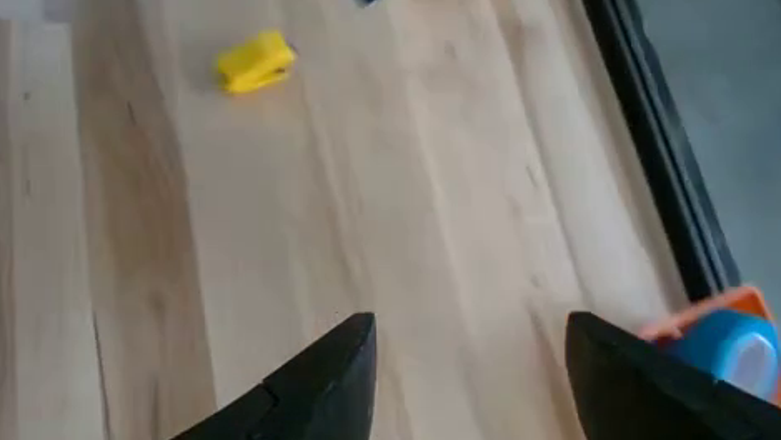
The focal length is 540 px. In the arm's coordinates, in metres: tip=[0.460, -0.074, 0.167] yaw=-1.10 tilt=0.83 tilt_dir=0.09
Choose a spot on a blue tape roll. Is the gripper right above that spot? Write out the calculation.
Blue tape roll: at (726, 345)
Where the gripper would land: (314, 410)
Gap right in the image ≈ 0.210 m
Gap up in the image ≈ 0.037 m
Image right, in the arm's axes = (cos(yaw), sin(yaw)) = (cos(-1.10), sin(-1.10)) = (0.454, -0.891)
Image up, in the arm's axes = (-sin(yaw), cos(yaw)) = (0.891, 0.454)
Move = gap right × image right + gap up × image up = 0.210 × (0.454, -0.891) + 0.037 × (0.891, 0.454) = (0.128, -0.170) m
Target = tip + move = (0.460, -0.074) + (0.128, -0.170) = (0.588, -0.244) m
Distance to move = √(0.128² + (-0.170)²) = 0.213 m
Lined up (within 0.02 m)? 0.213 ≥ 0.02, so no
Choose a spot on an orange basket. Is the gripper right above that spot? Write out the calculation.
Orange basket: at (741, 299)
Where the gripper would land: (314, 410)
Gap right in the image ≈ 0.241 m
Gap up in the image ≈ 0.069 m
Image right, in the arm's axes = (cos(yaw), sin(yaw)) = (cos(-1.10), sin(-1.10)) = (0.454, -0.891)
Image up, in the arm's axes = (-sin(yaw), cos(yaw)) = (0.891, 0.454)
Move = gap right × image right + gap up × image up = 0.241 × (0.454, -0.891) + 0.069 × (0.891, 0.454) = (0.171, -0.183) m
Target = tip + move = (0.460, -0.074) + (0.171, -0.183) = (0.631, -0.257) m
Distance to move = √(0.171² + (-0.183)²) = 0.250 m
Lined up (within 0.02 m)? 0.250 ≥ 0.02, so no
